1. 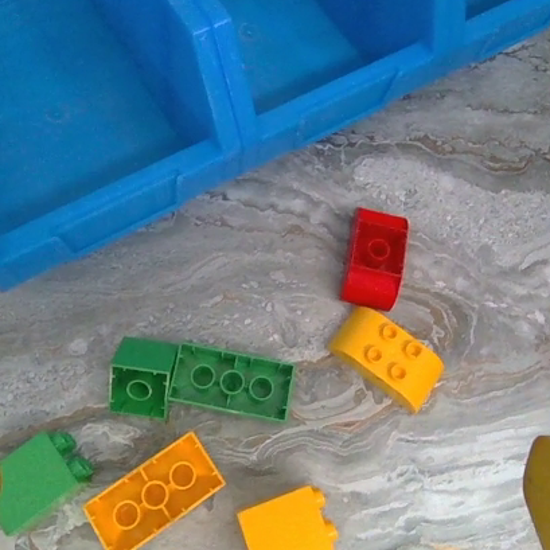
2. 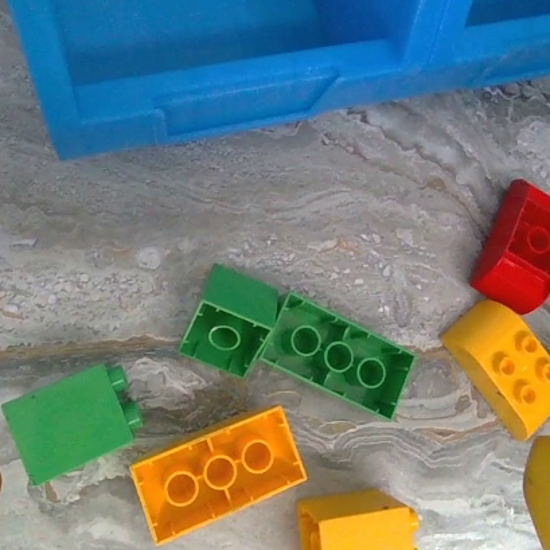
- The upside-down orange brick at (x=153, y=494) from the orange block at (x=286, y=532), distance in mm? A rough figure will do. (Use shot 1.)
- Roughly 68 mm.
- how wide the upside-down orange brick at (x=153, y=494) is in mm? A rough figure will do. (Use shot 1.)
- Something like 32 mm.
